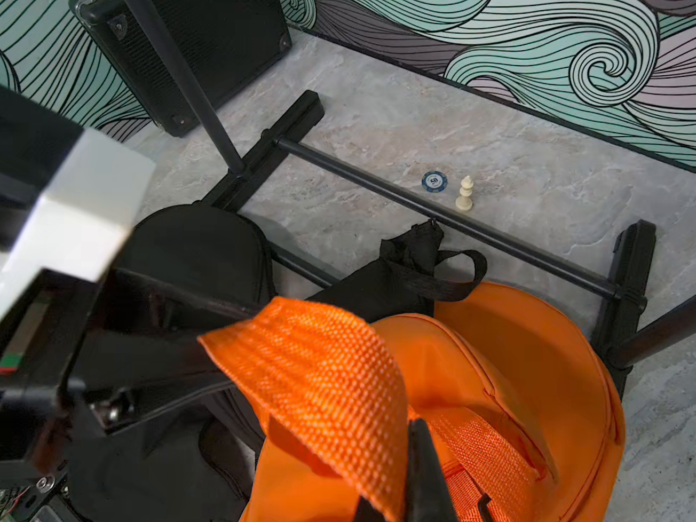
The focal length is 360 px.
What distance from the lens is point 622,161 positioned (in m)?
0.52

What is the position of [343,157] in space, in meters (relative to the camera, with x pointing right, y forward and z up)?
(-0.004, 0.611, 0.167)

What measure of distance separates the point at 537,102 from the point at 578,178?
0.18 metres

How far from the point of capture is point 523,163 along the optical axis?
54.9cm

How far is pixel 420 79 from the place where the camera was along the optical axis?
2.208ft

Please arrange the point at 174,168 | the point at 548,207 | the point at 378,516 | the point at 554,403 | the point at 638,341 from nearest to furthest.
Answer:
the point at 378,516 → the point at 638,341 → the point at 554,403 → the point at 548,207 → the point at 174,168

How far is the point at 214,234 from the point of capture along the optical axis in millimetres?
507

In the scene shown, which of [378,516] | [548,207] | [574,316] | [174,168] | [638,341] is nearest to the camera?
[378,516]

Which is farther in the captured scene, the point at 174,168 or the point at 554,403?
the point at 174,168

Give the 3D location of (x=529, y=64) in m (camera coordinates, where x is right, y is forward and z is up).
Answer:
(0.319, 0.570, 0.321)

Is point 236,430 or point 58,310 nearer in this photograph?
point 58,310

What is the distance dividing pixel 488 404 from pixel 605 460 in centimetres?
16.0

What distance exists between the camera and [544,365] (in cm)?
37.6

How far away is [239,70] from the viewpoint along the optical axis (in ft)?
2.26

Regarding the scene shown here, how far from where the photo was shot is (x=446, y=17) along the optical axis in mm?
604

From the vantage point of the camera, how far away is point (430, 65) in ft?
2.27

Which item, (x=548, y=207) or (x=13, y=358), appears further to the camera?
(x=548, y=207)

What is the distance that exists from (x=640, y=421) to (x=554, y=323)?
0.14 metres

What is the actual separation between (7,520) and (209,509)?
0.706ft

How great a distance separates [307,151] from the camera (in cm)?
59.9

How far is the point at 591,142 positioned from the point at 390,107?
0.35 m

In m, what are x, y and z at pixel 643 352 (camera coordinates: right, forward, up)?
(0.286, 0.318, -0.083)

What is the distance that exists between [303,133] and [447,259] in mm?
338
